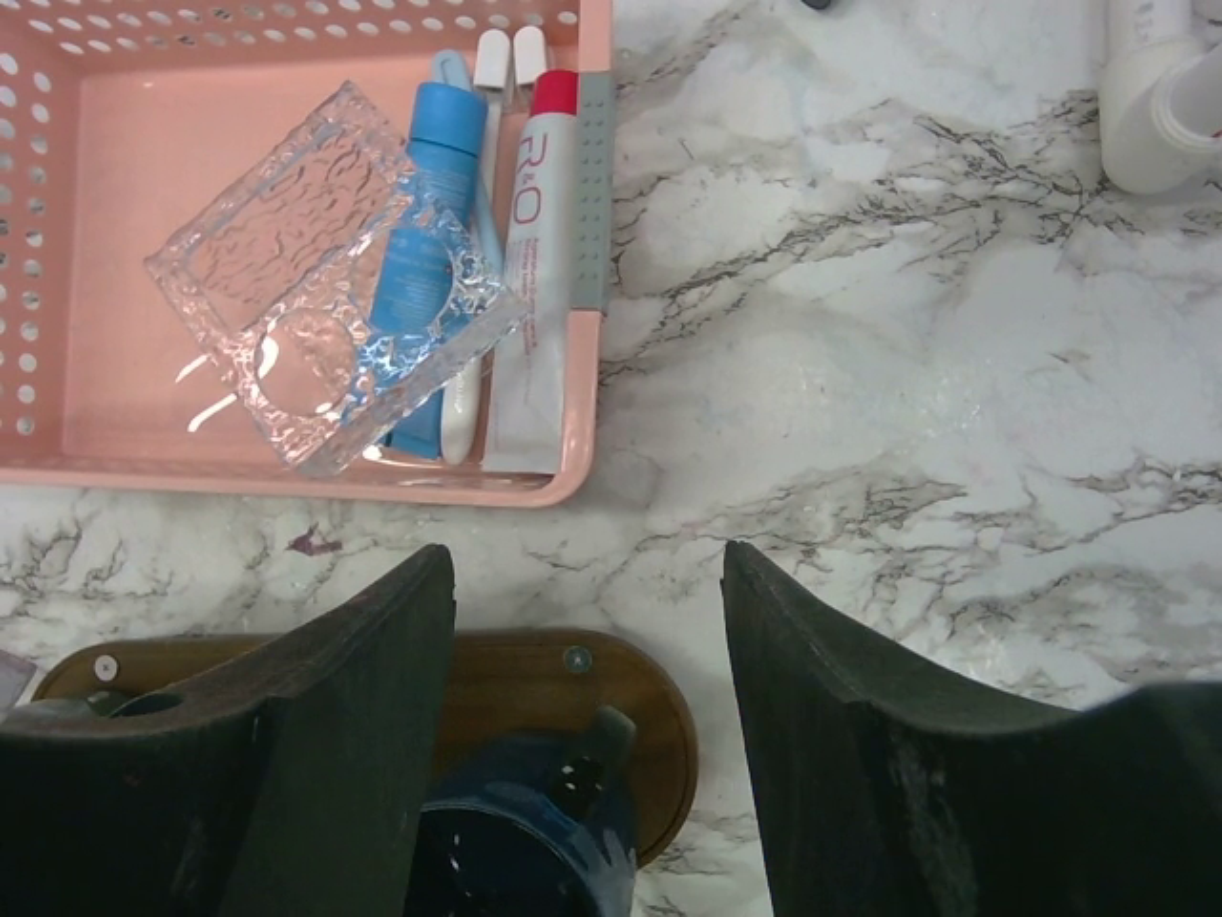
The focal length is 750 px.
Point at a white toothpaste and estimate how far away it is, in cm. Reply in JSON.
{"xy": [527, 362], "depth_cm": 29.4}
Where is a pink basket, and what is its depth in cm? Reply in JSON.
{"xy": [138, 106], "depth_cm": 36.4}
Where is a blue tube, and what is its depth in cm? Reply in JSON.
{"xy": [447, 115], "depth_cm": 29.0}
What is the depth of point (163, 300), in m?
0.360
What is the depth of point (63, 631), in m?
0.369
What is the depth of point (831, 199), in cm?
31.3
